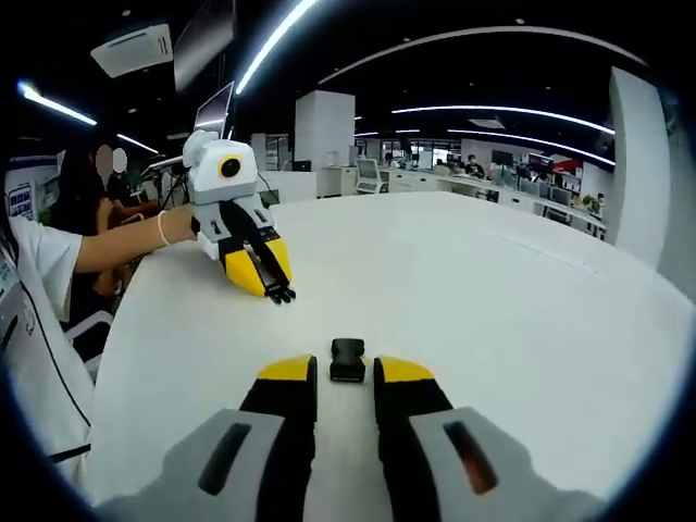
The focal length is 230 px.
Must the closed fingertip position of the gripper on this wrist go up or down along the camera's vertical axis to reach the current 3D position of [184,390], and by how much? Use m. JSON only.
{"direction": "down", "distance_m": 0.027}

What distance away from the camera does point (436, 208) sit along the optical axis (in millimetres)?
604

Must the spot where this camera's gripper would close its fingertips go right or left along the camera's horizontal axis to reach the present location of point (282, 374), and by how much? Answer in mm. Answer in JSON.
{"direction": "left", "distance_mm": 39}

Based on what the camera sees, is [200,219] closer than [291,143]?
Yes

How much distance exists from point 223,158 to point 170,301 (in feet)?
0.522

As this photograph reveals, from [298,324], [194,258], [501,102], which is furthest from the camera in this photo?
[501,102]

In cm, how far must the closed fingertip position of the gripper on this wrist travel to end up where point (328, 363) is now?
2.5

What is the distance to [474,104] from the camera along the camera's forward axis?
344.2 centimetres

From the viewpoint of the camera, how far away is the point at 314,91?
3.982 metres

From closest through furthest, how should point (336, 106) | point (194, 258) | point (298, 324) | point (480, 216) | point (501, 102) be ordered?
point (298, 324), point (194, 258), point (480, 216), point (501, 102), point (336, 106)

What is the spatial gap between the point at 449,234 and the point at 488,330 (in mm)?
254

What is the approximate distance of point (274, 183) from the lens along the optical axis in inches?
77.91

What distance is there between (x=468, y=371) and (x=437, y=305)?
75 mm

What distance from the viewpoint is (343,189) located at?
13.391ft

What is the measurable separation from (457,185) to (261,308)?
3057mm

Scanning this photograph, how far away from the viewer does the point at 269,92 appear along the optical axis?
13.196ft

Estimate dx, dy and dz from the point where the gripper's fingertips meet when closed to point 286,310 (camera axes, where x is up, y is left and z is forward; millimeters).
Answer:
(14, 62, 54)

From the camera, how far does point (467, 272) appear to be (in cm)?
24.2

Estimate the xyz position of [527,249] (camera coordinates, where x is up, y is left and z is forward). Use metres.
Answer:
(0.019, -0.325, 0.319)

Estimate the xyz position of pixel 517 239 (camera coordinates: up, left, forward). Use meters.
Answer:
(0.041, -0.339, 0.366)

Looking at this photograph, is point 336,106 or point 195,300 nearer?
point 195,300

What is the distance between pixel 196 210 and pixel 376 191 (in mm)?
3225

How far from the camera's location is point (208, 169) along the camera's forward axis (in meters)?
0.194

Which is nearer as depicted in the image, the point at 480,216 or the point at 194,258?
the point at 194,258

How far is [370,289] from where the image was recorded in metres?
0.211

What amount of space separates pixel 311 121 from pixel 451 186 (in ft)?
11.013

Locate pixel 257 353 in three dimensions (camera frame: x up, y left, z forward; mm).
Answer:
(-63, 61, 137)
